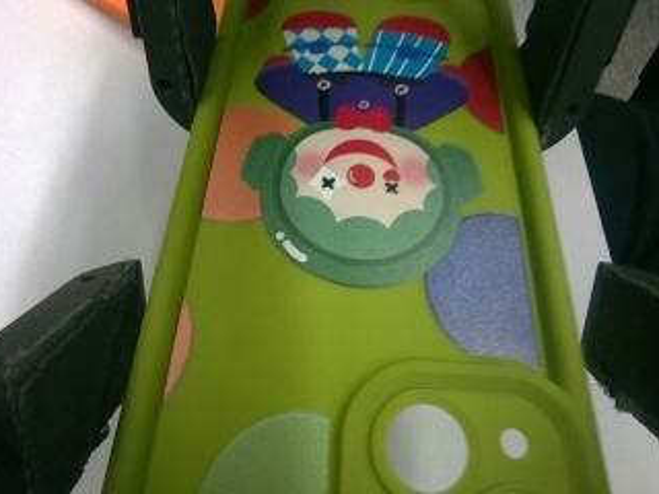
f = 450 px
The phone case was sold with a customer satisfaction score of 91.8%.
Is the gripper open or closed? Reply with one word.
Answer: Open
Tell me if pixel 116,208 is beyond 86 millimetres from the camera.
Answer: yep
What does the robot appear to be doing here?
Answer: Handling a phone case
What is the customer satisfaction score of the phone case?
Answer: 91.8%
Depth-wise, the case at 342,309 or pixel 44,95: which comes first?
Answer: the case at 342,309
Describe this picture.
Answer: A green phone case with a cartoon clown and colored dots lies between dark gripper fingers above a white surface.
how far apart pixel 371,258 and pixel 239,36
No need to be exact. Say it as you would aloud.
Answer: sixty-seven millimetres
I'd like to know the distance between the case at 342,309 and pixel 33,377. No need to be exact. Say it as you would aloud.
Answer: forty-seven millimetres
